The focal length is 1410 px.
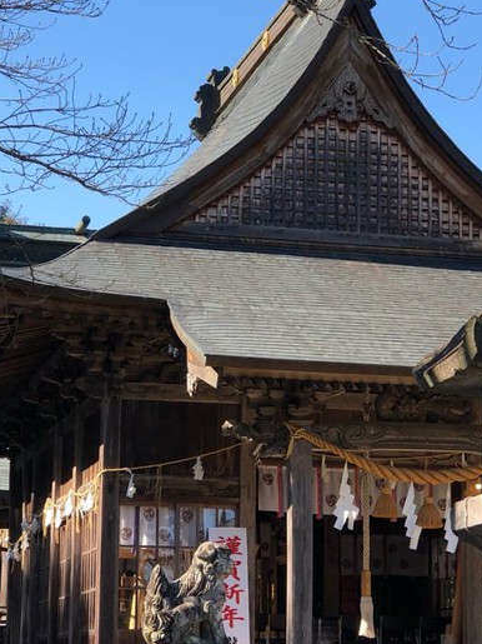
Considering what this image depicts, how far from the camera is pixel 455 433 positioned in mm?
13950

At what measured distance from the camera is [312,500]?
43.1ft

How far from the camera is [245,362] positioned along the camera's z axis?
464 inches

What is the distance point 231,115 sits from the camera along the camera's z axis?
63.1 feet

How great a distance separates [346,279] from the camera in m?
15.5

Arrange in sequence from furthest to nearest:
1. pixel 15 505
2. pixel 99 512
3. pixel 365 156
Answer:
pixel 15 505
pixel 365 156
pixel 99 512

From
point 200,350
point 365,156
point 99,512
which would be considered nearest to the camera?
point 200,350

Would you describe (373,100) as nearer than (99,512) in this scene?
No

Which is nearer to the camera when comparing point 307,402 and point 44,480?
point 307,402

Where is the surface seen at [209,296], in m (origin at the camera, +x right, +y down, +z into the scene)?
(-0.31, -0.24, 13.80)

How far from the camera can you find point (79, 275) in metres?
13.3

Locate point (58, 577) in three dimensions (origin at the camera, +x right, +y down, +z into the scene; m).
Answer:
(-2.15, 2.99, 16.66)

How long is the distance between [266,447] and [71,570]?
376cm

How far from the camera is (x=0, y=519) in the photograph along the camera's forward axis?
2710 cm

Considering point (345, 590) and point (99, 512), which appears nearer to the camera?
point (99, 512)

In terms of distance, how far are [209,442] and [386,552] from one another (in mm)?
5527

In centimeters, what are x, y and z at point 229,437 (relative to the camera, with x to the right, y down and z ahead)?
(-12, 117, 1438)

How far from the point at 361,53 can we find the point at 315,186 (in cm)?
168

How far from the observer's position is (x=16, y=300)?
12.5m

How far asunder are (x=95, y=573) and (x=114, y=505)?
85cm

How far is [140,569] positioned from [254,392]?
2515 millimetres

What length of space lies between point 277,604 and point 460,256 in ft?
15.4

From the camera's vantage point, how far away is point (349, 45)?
16328mm
